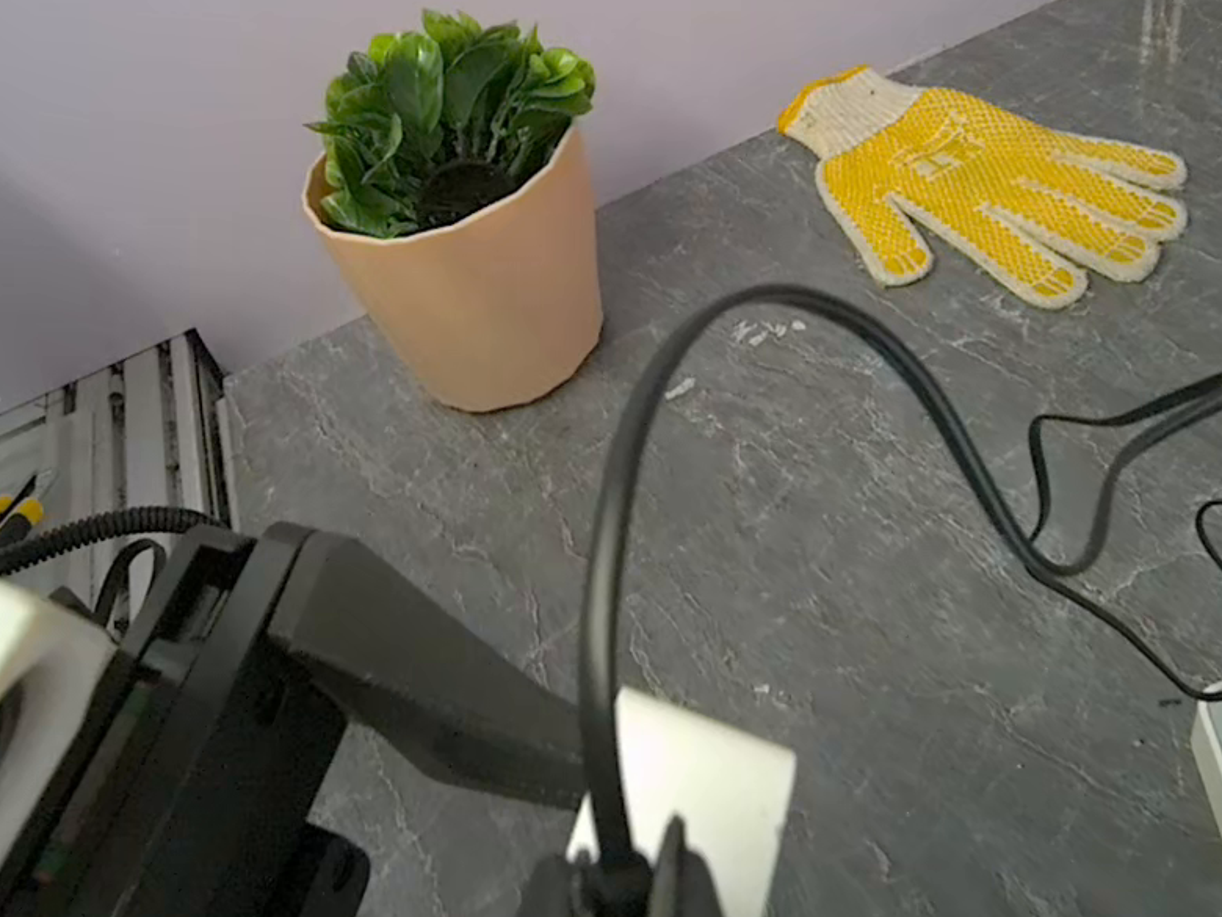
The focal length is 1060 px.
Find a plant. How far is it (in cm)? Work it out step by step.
Pixel: (459, 104)
Endpoints: (326, 175), (567, 51)
Size in pixels = √((567 - 326)² + (175 - 51)²) = 271 px
Physical size ≈ 12.3 cm
Depth = focal length × physical size / size in pixels = 1060 × 12.3 / 271 = 48.1 cm
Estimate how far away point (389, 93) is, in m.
0.469
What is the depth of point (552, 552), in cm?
47.5
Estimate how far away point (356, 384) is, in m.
0.591
